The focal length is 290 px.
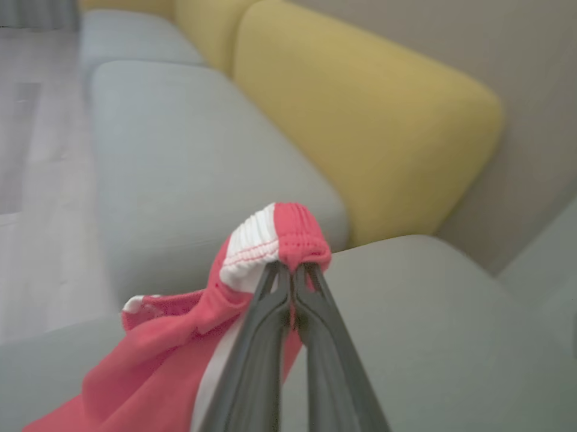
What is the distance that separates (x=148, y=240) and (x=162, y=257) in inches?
1.60

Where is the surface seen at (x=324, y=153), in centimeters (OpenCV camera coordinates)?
(11.0, -19.1, 91.4)

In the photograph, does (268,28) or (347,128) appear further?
(268,28)

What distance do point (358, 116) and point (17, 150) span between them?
4.545 ft

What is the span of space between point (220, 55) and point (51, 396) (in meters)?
1.548

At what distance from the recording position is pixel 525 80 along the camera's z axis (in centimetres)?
70.5

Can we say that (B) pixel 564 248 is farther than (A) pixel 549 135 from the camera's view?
Yes

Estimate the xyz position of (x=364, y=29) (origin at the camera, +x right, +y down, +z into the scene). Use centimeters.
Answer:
(28.7, -70.8, 112.1)

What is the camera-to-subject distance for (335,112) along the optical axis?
858 mm

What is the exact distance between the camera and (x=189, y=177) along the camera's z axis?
688 millimetres

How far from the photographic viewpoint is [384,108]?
714 mm

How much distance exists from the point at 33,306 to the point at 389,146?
99.1cm

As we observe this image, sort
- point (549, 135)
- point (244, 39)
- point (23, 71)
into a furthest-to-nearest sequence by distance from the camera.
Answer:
point (23, 71)
point (244, 39)
point (549, 135)

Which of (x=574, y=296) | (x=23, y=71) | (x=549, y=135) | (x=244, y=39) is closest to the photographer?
(x=549, y=135)

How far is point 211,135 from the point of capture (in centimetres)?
86.3

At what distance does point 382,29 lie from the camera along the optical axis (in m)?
1.056

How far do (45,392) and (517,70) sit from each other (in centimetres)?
109.0

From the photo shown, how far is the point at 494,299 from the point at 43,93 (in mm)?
2265

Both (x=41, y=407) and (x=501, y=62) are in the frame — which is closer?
(x=41, y=407)

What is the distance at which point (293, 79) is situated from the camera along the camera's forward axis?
101.9 centimetres

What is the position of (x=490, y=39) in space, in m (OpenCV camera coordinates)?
(0.529, -0.465, 0.759)

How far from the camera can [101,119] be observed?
34.89 inches

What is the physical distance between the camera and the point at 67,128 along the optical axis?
141.6cm
